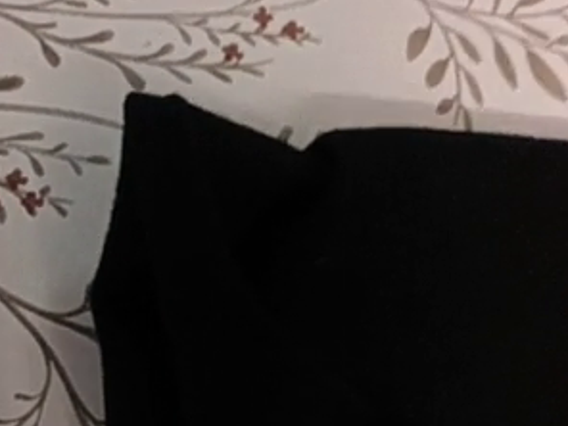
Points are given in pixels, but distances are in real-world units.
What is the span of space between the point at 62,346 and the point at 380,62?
0.281 feet

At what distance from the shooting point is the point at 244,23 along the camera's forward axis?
130 millimetres

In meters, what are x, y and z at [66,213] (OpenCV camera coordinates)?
(-0.042, 0.000, 0.121)

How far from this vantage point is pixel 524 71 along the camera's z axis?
0.137 m

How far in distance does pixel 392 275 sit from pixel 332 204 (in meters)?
0.017

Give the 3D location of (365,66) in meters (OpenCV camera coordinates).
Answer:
(0.017, -0.030, 0.132)

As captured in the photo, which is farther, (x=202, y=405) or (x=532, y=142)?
(x=532, y=142)

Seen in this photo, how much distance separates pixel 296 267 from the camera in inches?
4.68

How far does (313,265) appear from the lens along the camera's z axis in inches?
4.70

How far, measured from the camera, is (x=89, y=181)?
122 millimetres

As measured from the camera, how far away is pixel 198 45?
12.8cm

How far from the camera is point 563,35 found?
140 mm

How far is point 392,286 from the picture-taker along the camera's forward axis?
12.1 cm

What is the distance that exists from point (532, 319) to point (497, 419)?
0.068 feet

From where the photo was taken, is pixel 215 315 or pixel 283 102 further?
pixel 283 102

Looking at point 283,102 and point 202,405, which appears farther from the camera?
point 283,102

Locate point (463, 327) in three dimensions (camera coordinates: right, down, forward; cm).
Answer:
(3.5, 2.1, 12.2)

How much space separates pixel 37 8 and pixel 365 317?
0.298 feet

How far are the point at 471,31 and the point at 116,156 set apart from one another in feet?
0.263

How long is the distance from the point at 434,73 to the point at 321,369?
0.065 m

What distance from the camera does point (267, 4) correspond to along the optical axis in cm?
13.1
